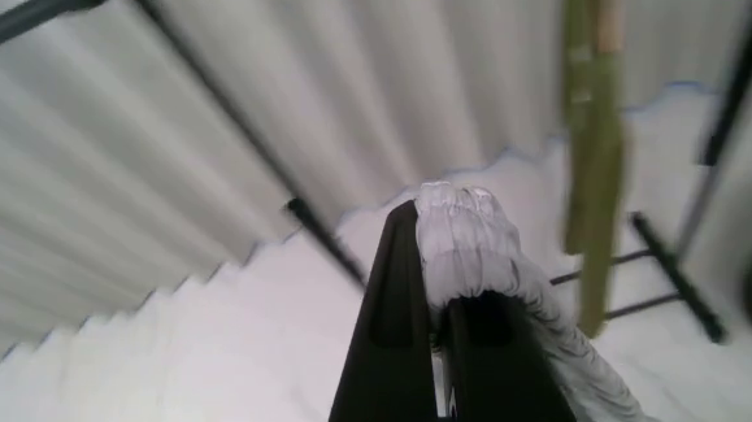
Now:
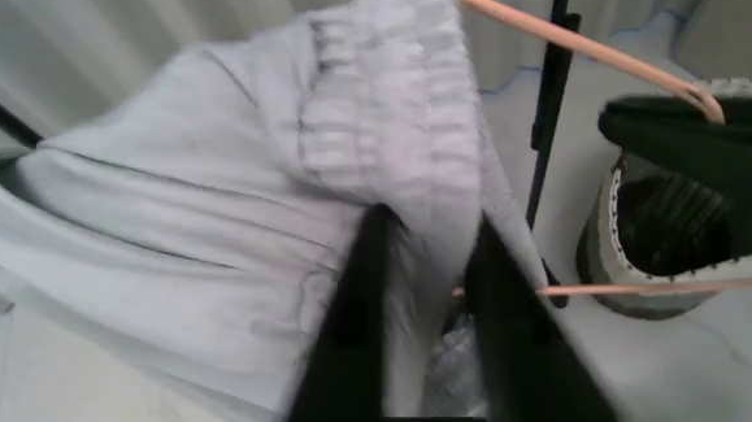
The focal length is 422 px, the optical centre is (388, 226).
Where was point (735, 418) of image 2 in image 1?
out of view
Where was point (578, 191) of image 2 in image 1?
[745, 214]
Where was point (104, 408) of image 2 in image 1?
[246, 381]
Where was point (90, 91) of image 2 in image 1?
[263, 102]
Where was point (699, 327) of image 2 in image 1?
out of view
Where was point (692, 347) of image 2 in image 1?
out of view
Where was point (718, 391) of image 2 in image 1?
out of view
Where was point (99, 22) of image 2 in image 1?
[279, 43]
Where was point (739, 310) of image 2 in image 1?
out of view
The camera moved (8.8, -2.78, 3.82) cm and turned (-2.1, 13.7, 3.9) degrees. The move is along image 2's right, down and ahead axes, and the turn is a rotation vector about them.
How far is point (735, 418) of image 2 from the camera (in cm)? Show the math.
Same point in image 1: out of view, so can't triangulate
Estimated depth ~ 96.3 cm
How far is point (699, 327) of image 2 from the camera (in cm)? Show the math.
Same point in image 1: out of view, so can't triangulate
Estimated depth ~ 107.0 cm
